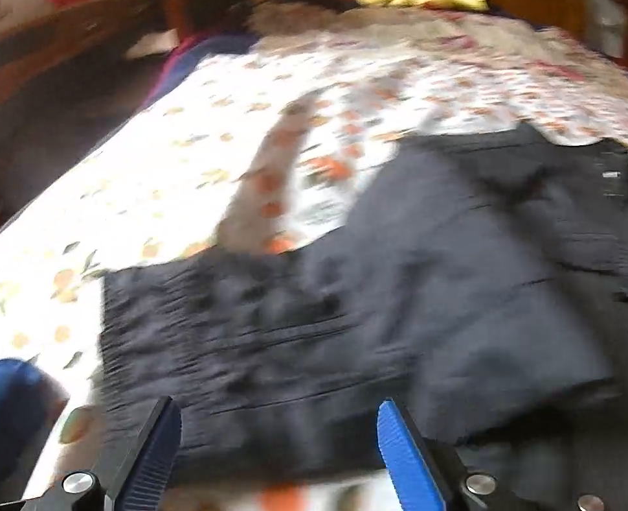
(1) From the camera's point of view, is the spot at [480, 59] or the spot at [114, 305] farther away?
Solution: The spot at [480, 59].
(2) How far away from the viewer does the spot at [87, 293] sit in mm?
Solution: 261 millimetres.
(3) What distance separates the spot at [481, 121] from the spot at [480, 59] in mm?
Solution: 519 millimetres.
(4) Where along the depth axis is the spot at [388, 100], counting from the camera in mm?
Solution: 533 millimetres.
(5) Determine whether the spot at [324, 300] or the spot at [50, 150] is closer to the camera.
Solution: The spot at [324, 300].
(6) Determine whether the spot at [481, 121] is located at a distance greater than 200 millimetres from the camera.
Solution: Yes.
